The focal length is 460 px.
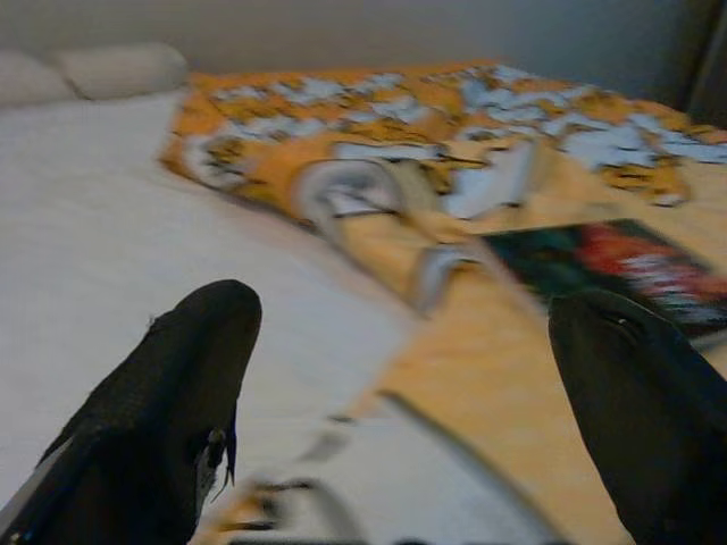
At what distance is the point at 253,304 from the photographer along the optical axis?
9.8 cm

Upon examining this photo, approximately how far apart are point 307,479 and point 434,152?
1.341ft

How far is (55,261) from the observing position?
47.5 centimetres

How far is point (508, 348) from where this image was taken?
0.298 m

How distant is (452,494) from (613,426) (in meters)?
0.174

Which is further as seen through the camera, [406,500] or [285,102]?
[285,102]

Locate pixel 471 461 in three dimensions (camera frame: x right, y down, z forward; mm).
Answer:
(54, 96, 241)

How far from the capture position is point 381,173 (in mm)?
435

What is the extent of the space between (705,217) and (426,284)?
342mm

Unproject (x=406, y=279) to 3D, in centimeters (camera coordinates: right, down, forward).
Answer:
(3.1, 0.3, 37.9)

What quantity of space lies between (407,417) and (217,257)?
28.9 cm

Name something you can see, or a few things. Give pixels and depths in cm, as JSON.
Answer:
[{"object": "book", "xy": [619, 267], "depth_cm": 36.9}]

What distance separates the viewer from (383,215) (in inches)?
16.96

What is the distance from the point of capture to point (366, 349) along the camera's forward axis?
35.3 cm

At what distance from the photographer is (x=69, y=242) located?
0.509 metres

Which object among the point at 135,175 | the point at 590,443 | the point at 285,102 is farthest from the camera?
the point at 285,102

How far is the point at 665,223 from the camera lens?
46.8 centimetres

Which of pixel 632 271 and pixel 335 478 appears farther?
pixel 632 271
